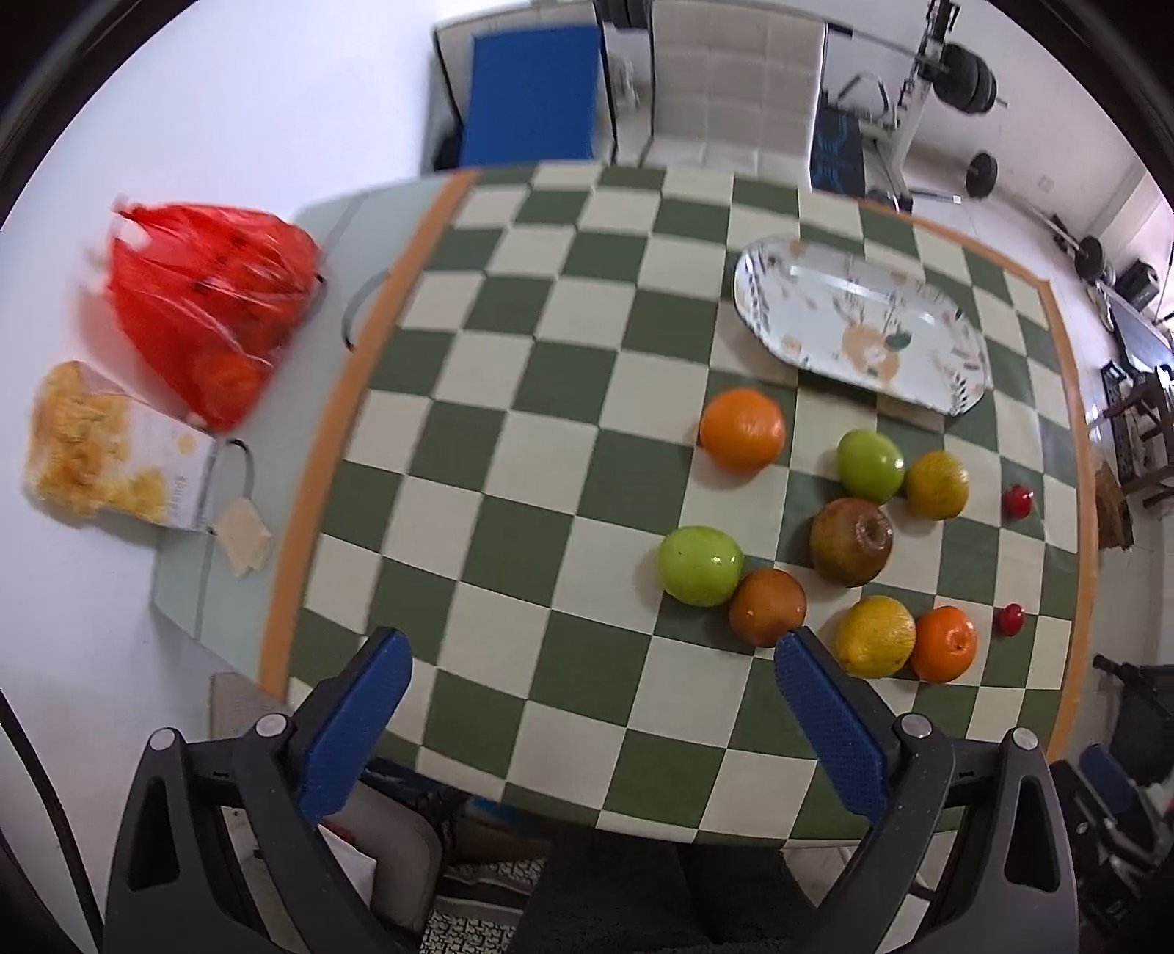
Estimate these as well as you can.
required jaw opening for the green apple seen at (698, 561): 2.4 in
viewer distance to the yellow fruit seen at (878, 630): 10.3 in
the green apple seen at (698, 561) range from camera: 11.7 in
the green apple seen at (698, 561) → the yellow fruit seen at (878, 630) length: 5.7 in
